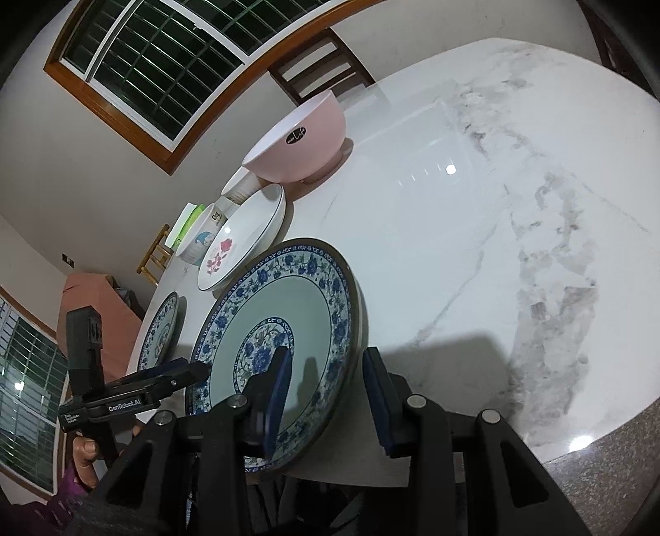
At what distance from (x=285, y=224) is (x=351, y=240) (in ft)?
0.407

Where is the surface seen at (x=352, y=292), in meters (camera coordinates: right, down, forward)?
(0.015, 0.004, 0.139)

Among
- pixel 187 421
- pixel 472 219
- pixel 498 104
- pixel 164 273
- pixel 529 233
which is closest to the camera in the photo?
pixel 187 421

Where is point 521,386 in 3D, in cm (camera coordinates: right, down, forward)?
(8.4, 4.3, 7.8)

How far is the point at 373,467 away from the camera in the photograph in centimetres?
9.9

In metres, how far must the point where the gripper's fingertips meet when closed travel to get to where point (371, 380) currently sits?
0.040

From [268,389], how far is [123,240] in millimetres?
2213

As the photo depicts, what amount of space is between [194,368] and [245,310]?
77mm

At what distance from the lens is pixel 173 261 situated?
77.3 centimetres

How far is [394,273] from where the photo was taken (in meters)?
0.158

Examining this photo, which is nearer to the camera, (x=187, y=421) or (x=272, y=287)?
(x=187, y=421)

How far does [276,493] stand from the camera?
0.253m

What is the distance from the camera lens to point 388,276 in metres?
0.159

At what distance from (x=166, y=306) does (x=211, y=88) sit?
1314 mm

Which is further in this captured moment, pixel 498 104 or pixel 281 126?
pixel 281 126

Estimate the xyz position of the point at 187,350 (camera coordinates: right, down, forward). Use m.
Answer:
(-0.189, 0.089, 0.303)

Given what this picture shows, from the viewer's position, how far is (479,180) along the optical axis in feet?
0.481

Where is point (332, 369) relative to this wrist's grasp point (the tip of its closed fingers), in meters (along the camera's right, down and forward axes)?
(0.002, 0.009, 0.003)

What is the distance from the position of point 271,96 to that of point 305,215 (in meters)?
1.057

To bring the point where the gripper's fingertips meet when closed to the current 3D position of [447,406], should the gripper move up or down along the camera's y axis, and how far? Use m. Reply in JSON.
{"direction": "down", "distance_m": 0.019}

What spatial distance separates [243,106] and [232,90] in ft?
0.369

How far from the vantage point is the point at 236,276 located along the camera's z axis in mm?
251

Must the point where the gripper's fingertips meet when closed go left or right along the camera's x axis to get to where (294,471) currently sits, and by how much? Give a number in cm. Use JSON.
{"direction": "left", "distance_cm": 2.0}

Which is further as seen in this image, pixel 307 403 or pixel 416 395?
pixel 307 403

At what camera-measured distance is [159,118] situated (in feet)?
3.436

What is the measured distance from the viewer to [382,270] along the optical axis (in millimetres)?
165

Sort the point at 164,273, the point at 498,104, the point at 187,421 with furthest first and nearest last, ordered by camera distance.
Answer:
the point at 164,273, the point at 498,104, the point at 187,421
